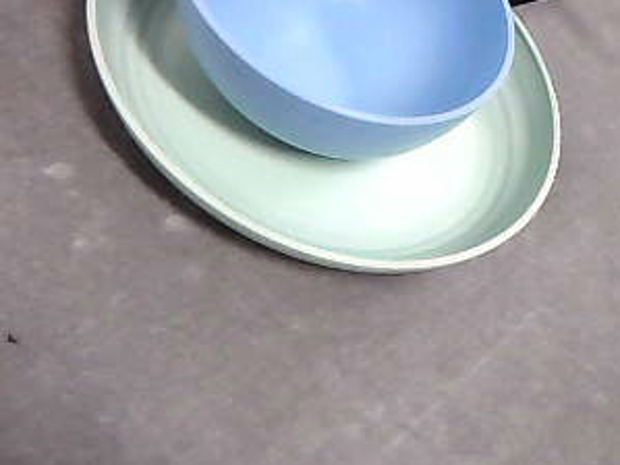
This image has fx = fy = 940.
shallower of the blue bowl at 339,5 and pixel 162,125:
Pixel 162,125
shallower of pixel 249,389 and pixel 614,356:
Pixel 249,389
shallower of the green plate at 388,204 and pixel 88,347:
Pixel 88,347
pixel 475,418 camera range:
13.9 inches
pixel 293,461 camera range:
12.6 inches
sensor-to-pixel 370,331 distance:
14.2 inches
